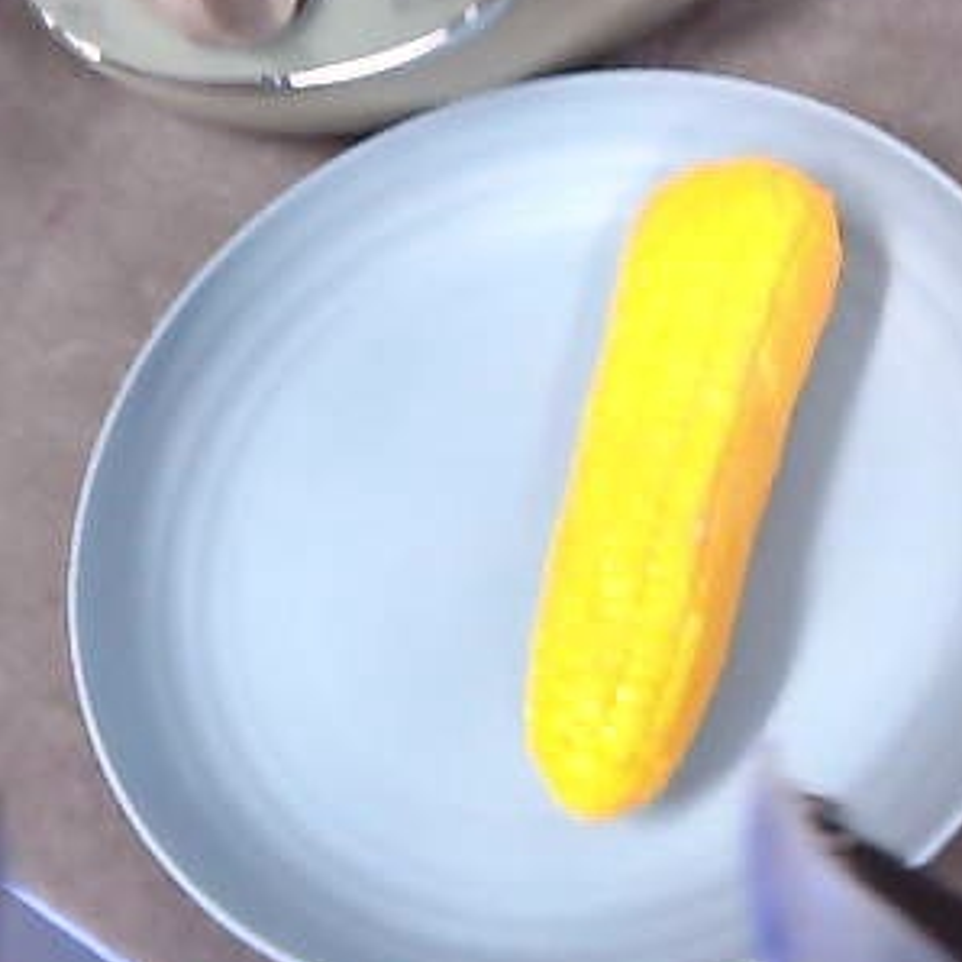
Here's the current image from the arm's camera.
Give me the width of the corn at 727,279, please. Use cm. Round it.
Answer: 4 cm
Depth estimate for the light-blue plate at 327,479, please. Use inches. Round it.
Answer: 13 in
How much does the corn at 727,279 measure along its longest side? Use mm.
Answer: 129 mm
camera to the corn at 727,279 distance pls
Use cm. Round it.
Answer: 27 cm
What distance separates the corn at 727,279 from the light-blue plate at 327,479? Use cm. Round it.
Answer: 10 cm
